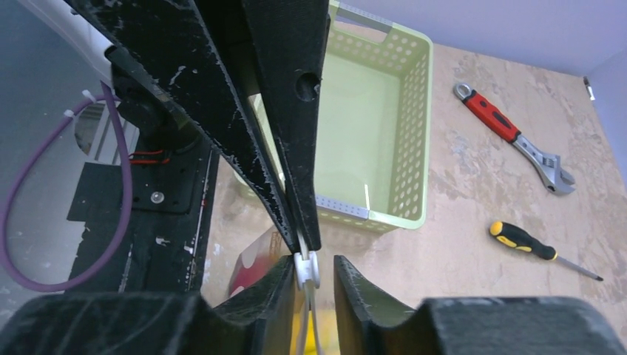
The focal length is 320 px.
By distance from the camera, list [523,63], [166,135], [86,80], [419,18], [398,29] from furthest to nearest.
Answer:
[523,63] > [419,18] > [398,29] > [86,80] > [166,135]

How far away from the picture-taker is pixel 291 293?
4.87 inches

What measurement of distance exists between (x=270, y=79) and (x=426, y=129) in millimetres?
337

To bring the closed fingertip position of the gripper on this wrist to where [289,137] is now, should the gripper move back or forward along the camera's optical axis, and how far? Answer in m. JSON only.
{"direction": "back", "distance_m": 0.039}

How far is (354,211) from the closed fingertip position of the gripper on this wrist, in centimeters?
18.7

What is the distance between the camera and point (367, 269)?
39.5cm

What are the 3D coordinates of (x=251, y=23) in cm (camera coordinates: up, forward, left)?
(3.9, 7.9, 1.7)

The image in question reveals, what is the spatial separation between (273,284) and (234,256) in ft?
0.920

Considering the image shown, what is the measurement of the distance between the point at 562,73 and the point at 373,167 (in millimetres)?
522

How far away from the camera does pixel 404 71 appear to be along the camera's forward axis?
20.19 inches

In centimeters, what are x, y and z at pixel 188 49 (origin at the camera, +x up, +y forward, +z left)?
(3.3, 7.9, 3.2)

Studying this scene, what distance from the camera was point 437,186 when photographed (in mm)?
470

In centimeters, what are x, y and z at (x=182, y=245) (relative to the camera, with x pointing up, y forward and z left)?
(-7.1, 35.1, 14.9)

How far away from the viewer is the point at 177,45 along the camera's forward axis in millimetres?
77

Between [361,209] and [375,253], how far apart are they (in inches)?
3.95

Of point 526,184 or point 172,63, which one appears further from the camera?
point 526,184

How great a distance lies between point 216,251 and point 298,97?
30.2 cm

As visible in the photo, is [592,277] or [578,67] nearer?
[592,277]

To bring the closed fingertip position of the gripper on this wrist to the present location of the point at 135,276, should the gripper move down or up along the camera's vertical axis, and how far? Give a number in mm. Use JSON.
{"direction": "down", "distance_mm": 62}

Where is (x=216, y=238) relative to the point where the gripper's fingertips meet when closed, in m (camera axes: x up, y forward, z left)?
(-0.029, 0.220, 0.115)

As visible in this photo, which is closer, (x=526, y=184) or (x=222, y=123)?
(x=222, y=123)

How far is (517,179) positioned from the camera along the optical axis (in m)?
0.515

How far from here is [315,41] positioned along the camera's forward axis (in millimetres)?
88

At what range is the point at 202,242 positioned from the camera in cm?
35.9

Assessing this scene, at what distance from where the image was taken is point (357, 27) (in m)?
0.472

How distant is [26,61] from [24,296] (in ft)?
0.904

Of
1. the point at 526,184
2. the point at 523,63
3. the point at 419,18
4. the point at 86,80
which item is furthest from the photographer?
the point at 523,63
